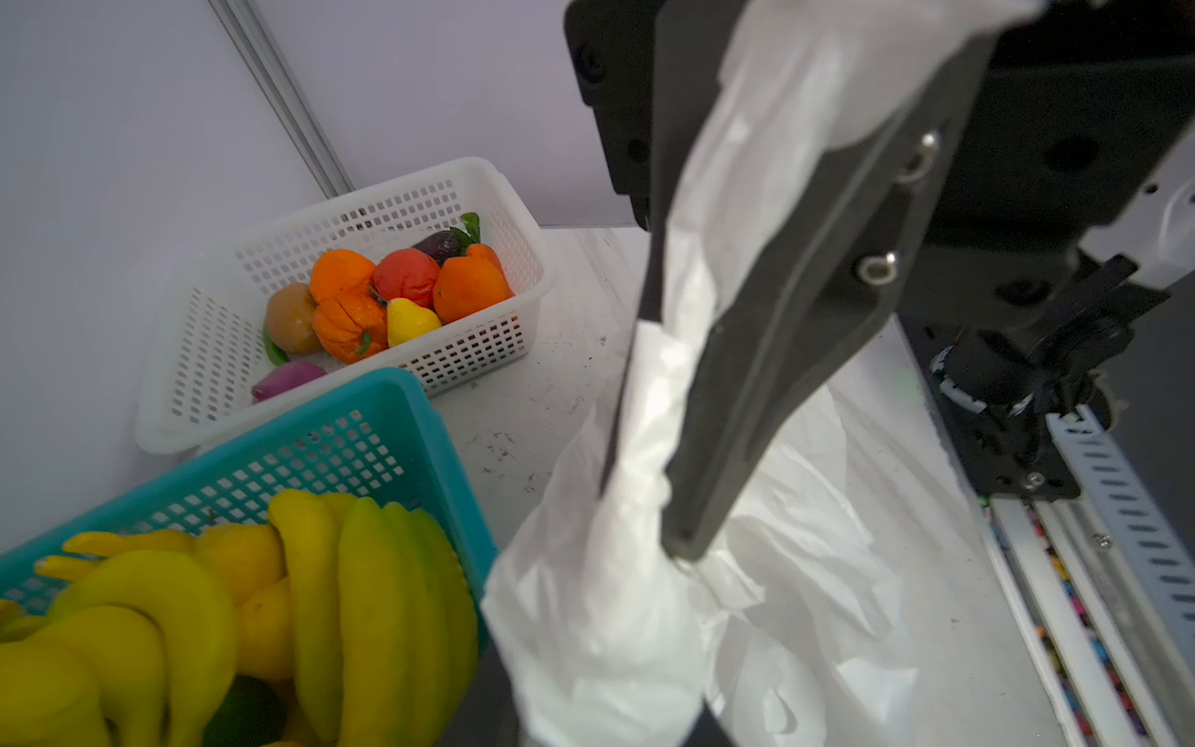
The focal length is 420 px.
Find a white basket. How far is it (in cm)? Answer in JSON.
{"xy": [213, 362], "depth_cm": 40.5}
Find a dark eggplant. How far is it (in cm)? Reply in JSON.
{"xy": [443, 244], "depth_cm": 50.9}
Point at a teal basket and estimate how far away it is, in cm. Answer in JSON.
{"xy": [259, 446], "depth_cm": 30.3}
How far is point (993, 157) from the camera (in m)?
0.08
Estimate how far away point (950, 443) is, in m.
0.36
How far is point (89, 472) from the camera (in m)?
0.37
